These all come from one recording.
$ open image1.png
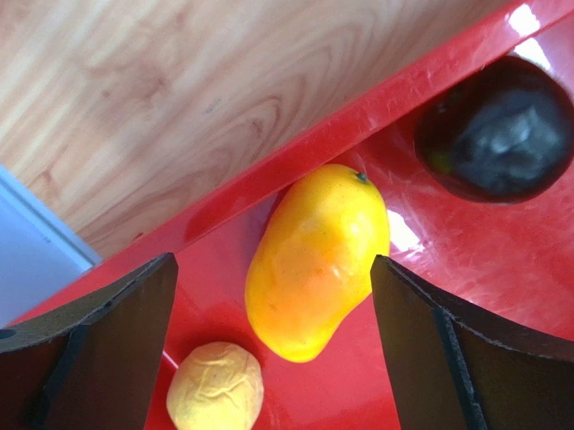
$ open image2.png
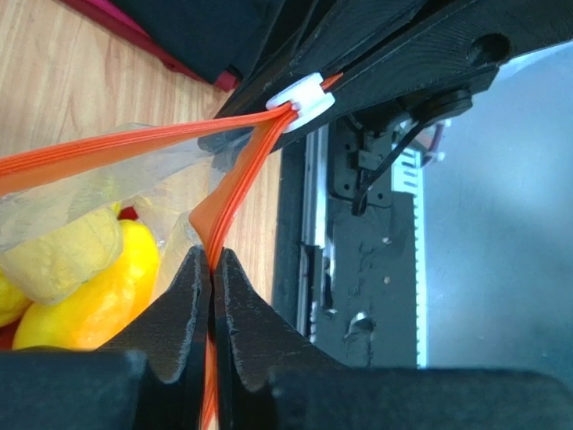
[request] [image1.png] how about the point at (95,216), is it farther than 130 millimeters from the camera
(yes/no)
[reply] yes
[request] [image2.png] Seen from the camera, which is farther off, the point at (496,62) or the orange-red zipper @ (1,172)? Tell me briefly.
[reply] The point at (496,62) is further.
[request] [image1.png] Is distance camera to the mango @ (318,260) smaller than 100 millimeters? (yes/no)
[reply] no
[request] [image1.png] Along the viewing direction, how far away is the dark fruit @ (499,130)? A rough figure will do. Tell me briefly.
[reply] Depth: 156 millimeters.
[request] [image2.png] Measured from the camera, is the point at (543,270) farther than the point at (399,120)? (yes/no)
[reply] yes
